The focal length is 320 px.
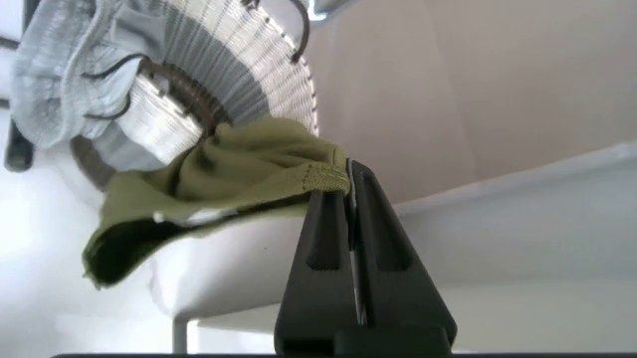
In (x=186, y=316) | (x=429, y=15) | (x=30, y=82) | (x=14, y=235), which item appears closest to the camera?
(x=30, y=82)

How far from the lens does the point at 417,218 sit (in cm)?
105.7

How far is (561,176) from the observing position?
0.79 metres

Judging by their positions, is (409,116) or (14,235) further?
(409,116)

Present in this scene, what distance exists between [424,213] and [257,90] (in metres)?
0.64

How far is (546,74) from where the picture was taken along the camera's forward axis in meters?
0.80

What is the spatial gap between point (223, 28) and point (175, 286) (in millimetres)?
614

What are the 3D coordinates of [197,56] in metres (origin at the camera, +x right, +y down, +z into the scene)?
(-0.274, -0.290, 0.745)

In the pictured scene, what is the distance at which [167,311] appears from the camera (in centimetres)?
76.8

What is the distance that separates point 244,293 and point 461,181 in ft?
2.28

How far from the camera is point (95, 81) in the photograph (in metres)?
0.37

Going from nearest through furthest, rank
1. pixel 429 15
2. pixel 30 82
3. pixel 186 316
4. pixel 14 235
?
pixel 30 82
pixel 14 235
pixel 186 316
pixel 429 15

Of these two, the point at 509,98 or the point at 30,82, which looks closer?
the point at 30,82

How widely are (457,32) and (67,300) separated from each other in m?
1.20

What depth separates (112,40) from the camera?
354 millimetres

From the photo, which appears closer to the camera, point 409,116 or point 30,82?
point 30,82

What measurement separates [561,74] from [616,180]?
28.2 cm

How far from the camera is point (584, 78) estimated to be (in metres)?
0.76

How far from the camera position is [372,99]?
3.684 feet

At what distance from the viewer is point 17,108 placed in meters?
0.40

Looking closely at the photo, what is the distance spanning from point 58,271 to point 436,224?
97.3 centimetres

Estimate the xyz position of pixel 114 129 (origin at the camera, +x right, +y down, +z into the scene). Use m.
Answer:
(-0.325, -0.083, 0.519)

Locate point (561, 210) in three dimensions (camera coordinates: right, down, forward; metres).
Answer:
(0.617, 0.073, 0.797)
